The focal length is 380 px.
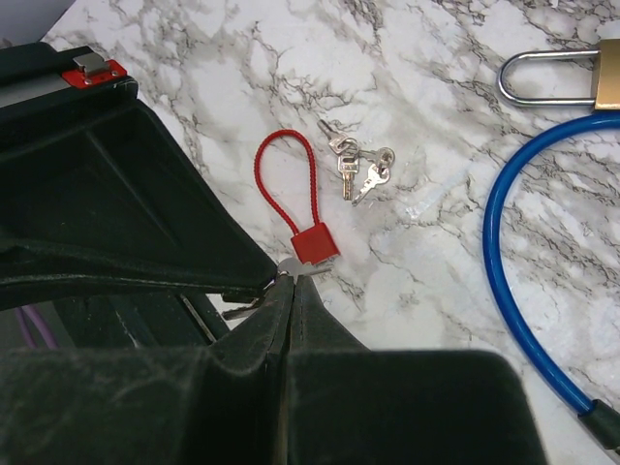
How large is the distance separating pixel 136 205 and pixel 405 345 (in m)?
0.243

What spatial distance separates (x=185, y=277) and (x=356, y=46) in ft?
1.036

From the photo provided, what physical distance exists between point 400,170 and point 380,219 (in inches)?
1.81

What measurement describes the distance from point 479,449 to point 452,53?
36.9 centimetres

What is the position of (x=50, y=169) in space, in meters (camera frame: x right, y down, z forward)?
(-0.083, -0.021, 0.119)

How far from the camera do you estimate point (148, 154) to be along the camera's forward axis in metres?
0.142

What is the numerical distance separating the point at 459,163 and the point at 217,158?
0.233 meters

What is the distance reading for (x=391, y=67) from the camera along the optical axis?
13.72 inches

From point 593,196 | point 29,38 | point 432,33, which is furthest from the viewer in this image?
point 29,38

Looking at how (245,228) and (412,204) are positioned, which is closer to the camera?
(412,204)

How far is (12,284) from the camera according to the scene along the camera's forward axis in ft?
0.372

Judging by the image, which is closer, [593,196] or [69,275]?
[69,275]

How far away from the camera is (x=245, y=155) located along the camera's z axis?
38.0 cm

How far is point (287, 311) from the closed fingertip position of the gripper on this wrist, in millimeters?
45

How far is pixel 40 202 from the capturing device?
116mm

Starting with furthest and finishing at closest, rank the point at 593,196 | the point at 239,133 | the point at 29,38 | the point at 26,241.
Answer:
the point at 29,38 > the point at 239,133 > the point at 593,196 > the point at 26,241

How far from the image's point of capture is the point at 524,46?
316 mm

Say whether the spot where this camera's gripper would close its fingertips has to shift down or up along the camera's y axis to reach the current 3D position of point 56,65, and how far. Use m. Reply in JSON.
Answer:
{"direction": "up", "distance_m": 0.072}

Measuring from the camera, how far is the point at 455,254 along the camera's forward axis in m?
0.305

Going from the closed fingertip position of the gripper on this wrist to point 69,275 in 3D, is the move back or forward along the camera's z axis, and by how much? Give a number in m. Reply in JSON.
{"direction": "back", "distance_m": 0.032}

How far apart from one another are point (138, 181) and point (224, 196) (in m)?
0.247

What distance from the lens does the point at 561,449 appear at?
0.864 ft

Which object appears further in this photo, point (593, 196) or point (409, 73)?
point (409, 73)

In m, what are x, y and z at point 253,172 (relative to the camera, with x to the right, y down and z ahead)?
(-0.058, -0.061, 0.374)

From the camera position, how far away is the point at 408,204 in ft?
1.062

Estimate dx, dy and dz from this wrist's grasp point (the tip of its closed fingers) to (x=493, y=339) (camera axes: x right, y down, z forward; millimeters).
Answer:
(144, 60, 138)

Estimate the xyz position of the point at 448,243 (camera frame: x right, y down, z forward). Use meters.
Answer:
(0.110, 0.007, 0.309)
